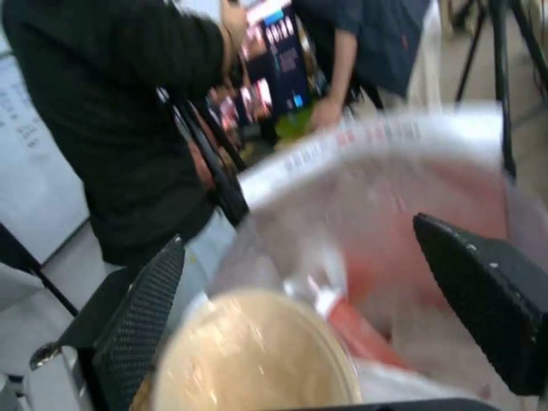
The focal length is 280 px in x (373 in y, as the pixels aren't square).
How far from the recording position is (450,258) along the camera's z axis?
0.09m

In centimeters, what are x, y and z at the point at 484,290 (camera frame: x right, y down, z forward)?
(6.2, 1.9, 7.9)

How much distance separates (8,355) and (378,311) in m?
2.36

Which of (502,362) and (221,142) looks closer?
(502,362)

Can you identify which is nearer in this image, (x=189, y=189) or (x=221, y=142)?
(x=189, y=189)

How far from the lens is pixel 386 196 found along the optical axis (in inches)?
12.52

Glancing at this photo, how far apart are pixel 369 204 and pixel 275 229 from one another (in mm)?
117

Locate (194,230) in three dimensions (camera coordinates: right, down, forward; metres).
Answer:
(-0.206, 0.049, 0.729)

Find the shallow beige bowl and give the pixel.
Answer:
(251,353)

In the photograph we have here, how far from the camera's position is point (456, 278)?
0.09 m

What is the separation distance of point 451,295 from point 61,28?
2.234ft

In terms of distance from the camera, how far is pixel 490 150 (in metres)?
0.22

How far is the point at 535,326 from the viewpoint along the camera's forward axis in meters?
0.07

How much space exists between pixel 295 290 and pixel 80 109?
532mm

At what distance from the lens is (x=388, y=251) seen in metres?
0.35

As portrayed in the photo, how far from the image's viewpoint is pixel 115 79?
1.859 ft

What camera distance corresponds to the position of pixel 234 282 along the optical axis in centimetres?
31.2

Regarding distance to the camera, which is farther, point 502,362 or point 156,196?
point 156,196
